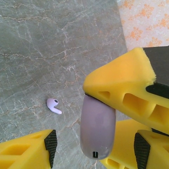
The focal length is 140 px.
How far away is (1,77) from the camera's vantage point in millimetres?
165

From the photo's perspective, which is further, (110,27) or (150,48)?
(110,27)

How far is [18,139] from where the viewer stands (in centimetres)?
7.8

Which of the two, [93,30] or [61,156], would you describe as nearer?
[61,156]

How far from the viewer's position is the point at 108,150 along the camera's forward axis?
0.251ft

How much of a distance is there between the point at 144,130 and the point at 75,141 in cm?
17.8

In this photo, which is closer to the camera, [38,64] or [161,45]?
[38,64]

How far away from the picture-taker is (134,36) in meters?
0.59

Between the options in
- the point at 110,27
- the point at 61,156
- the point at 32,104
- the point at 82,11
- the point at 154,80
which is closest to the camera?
the point at 154,80

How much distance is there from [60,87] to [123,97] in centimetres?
17.8

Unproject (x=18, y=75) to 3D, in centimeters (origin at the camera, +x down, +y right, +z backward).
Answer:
(-1.1, -8.4, -18.0)

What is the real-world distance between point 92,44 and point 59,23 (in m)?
0.11

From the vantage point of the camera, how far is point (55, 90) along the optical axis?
223mm

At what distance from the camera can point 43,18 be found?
231 mm

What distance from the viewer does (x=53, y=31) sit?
244 mm

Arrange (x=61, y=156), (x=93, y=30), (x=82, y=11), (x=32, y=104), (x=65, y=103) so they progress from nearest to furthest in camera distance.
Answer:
(x=32, y=104) < (x=61, y=156) < (x=65, y=103) < (x=82, y=11) < (x=93, y=30)

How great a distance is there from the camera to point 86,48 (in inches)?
12.35

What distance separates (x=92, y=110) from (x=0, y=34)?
0.16 m

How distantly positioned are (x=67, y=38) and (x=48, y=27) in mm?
42

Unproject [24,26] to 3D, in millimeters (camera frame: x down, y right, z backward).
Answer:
(-83, -85, -201)

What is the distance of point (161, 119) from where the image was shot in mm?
61

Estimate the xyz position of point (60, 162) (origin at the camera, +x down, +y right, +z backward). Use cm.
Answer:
(11.5, -3.4, -20.5)

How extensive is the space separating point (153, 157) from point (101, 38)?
0.36 metres
